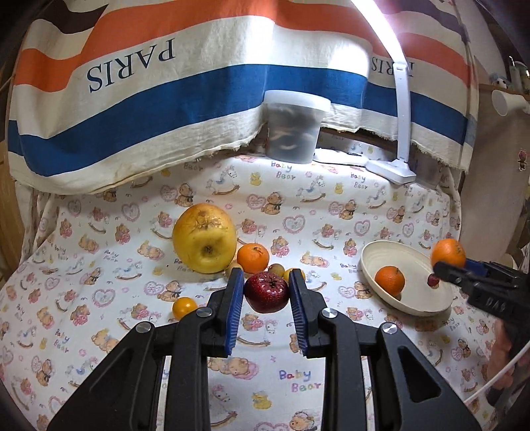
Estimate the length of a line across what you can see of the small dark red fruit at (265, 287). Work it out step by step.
Physical size ≈ 2.6 cm
Edge pixels: (261, 271), (272, 313)
Apparent size = sqrt((272 - 261)^2 + (313 - 271)^2) = 43 px
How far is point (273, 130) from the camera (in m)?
0.283
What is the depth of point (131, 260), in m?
0.261
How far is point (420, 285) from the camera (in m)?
0.268
